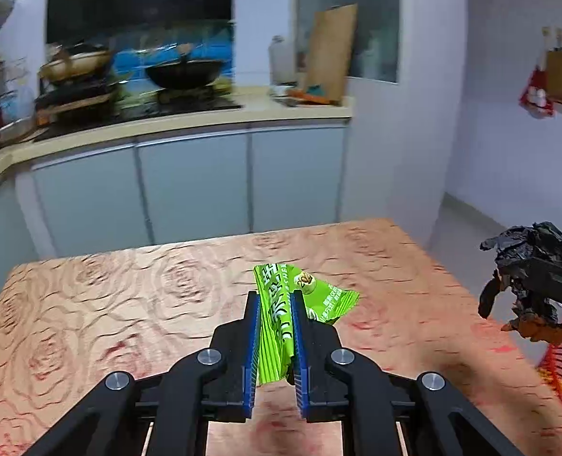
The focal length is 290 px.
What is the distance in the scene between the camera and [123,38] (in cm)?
98.0

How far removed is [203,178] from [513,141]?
6.496ft

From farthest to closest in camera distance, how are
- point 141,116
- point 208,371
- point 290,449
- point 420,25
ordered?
point 141,116 > point 420,25 > point 290,449 > point 208,371

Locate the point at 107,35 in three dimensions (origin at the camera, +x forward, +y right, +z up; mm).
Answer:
(936, -764, 865)

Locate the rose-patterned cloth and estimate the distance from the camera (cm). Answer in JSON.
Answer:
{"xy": [104, 294], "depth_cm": 31.1}

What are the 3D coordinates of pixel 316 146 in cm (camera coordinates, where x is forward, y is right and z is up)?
(102.9, 12.7, 29.4)

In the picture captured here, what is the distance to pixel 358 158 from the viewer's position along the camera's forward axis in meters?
1.037

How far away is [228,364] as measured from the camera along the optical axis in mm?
72

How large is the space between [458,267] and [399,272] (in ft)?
4.562

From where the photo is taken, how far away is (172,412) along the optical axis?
0.167ft

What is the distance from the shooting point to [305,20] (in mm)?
1146

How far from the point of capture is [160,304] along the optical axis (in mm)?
308

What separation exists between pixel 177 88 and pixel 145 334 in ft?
3.149

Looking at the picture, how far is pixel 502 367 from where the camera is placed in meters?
0.225

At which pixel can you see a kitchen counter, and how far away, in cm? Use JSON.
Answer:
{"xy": [175, 127], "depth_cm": 80.6}

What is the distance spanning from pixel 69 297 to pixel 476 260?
190.5cm

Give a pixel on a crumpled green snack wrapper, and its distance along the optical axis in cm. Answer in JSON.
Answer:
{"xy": [285, 308], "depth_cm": 11.0}

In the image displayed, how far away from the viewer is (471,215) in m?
1.965

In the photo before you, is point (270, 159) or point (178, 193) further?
point (270, 159)

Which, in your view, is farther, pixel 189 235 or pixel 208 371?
pixel 189 235

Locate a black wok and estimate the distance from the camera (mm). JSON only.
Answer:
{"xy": [183, 71], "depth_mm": 848}
